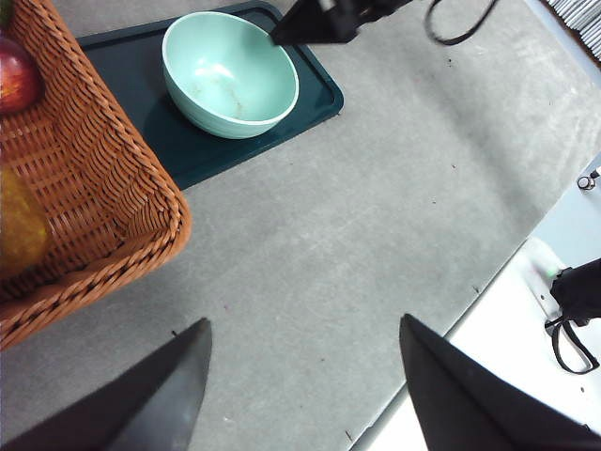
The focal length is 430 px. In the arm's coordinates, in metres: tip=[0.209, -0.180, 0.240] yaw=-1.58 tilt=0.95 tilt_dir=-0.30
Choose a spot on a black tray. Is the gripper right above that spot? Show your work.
Black tray: pixel (126, 56)
Going straight down, the gripper lands at: (192, 419)
Error right in the picture: about -0.104 m
Error up in the picture: about 0.300 m
Picture right, in the arm's axes = (cos(yaw), sin(yaw)) = (cos(-1.58), sin(-1.58)) = (-0.009, -1.000)
Picture up, in the arm's axes = (-sin(yaw), cos(yaw)) = (1.000, -0.009)
Move = error right * picture right + error up * picture up = -0.104 * (-0.009, -1.000) + 0.300 * (1.000, -0.009) = (0.301, 0.101) m
New position = tip + move = (0.209, -0.180) + (0.301, 0.101) = (0.510, -0.079) m
Distance to move = sqrt(0.301^2 + 0.101^2) = 0.317 m
Lined up (within 0.02 m)? 0.317 >= 0.02, so no
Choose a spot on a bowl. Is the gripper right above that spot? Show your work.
Bowl: pixel (232, 82)
Going straight down, the gripper lands at: (192, 419)
Error right in the picture: about -0.005 m (measured parallel to the ground, though from here the point appears right of the landing spot)
Error up in the picture: about 0.308 m
Picture right, in the arm's axes = (cos(yaw), sin(yaw)) = (cos(-1.58), sin(-1.58)) = (-0.009, -1.000)
Picture up, in the arm's axes = (-sin(yaw), cos(yaw)) = (1.000, -0.009)
Move = error right * picture right + error up * picture up = -0.005 * (-0.009, -1.000) + 0.308 * (1.000, -0.009) = (0.308, 0.002) m
New position = tip + move = (0.209, -0.180) + (0.308, 0.002) = (0.517, -0.178) m
Distance to move = sqrt(0.308^2 + 0.002^2) = 0.308 m
Lined up (within 0.02 m)? 0.308 >= 0.02, so no
